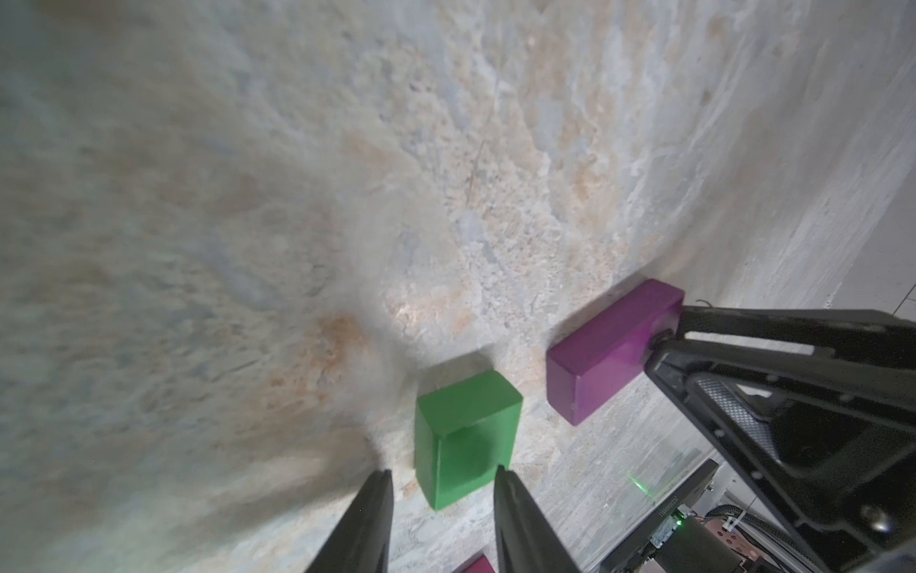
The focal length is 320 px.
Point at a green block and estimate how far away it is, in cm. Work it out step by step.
Pixel: (466, 411)
Endpoints: (414, 459), (520, 418)
Size in the image = sqrt((520 - 414)^2 + (459 - 418)^2) = 114 px
Real size ≈ 3.3 cm
Depth = focal length * real size / size in the image = 320 * 3.3 / 114 = 9.3 cm
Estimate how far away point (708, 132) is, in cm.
10.7
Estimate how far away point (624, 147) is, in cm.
9.0
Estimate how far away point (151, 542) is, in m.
0.066
